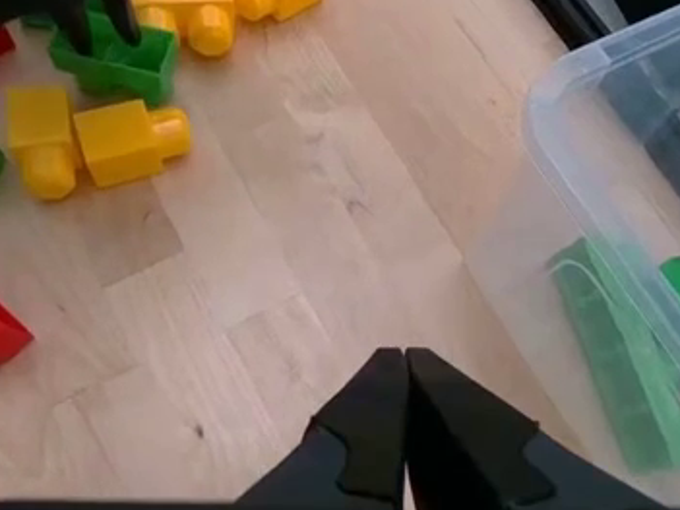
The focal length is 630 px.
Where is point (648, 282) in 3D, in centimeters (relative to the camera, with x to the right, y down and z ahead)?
(10.6, 0.9, 21.3)

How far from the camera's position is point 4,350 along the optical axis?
29.8 cm

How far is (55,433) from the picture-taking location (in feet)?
0.998

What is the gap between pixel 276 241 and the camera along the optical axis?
357 millimetres

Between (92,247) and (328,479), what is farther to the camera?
(92,247)

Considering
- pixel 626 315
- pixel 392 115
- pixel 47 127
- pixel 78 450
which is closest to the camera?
pixel 626 315

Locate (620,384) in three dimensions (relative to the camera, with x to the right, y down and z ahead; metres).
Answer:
(0.129, 0.060, 0.284)

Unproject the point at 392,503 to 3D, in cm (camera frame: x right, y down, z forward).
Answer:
(0.5, 2.3, 5.7)

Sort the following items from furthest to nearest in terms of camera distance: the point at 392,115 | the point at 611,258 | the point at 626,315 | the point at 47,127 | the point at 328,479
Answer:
the point at 392,115 → the point at 47,127 → the point at 626,315 → the point at 611,258 → the point at 328,479

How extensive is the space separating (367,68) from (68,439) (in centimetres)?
28.0

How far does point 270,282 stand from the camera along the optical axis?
1.141ft

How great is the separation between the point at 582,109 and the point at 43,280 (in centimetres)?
27.7

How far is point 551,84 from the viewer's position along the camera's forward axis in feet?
0.775

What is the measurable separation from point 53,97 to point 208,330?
0.150m

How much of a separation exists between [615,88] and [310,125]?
183 millimetres

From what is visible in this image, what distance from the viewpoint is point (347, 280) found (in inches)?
13.95

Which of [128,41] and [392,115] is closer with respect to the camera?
[128,41]

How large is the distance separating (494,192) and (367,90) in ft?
0.344

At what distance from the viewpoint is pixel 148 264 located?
34.2 cm

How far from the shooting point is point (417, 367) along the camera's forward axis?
95 millimetres

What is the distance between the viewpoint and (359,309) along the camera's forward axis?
1.145 ft

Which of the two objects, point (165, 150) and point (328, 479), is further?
point (165, 150)

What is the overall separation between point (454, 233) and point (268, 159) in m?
0.120
